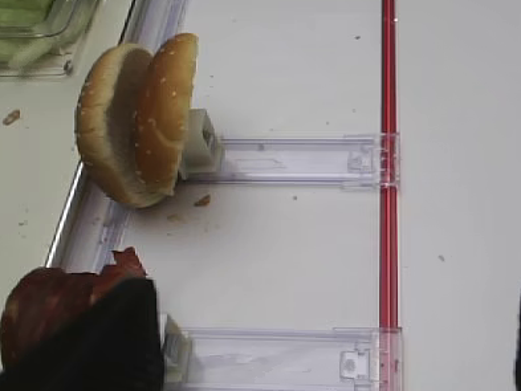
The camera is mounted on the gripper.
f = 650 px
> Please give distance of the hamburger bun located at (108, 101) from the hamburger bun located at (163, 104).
That's roughly 0.036 metres.
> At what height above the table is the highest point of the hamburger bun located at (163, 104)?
It reaches 0.097 metres.
